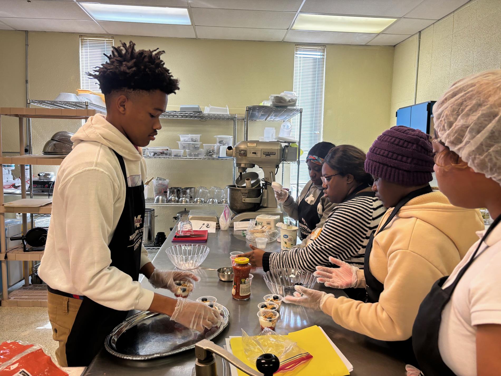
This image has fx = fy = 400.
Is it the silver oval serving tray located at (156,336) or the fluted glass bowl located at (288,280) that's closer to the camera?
The silver oval serving tray
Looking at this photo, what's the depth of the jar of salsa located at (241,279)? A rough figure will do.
142 centimetres
